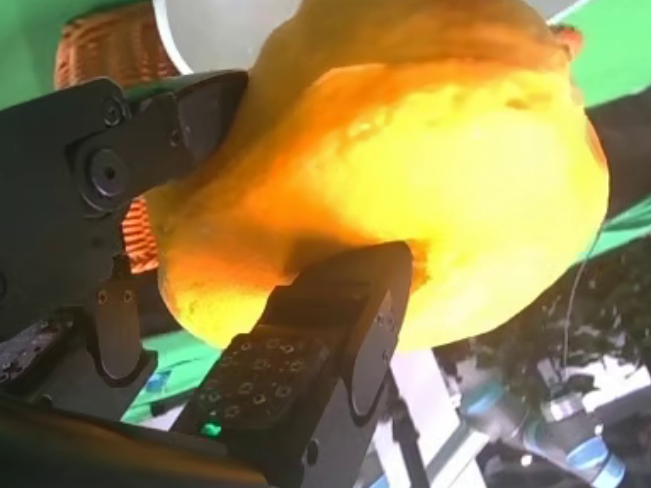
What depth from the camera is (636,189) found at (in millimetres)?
1057

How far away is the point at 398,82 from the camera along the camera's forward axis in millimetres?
137

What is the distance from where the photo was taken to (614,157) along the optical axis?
1.067m

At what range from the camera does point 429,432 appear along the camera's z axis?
1890 millimetres

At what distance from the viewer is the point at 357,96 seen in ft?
0.451

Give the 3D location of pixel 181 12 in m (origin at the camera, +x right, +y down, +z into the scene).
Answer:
(-0.045, -0.071, 0.208)

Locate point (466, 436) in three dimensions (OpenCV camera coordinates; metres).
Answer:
(0.339, 0.463, 1.579)

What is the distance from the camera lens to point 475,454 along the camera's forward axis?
158.2cm

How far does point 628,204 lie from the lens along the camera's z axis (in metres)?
1.050

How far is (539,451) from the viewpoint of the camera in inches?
52.06

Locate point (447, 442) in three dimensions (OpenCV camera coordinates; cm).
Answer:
(29.8, 48.7, 160.0)

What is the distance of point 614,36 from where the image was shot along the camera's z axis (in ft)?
1.938
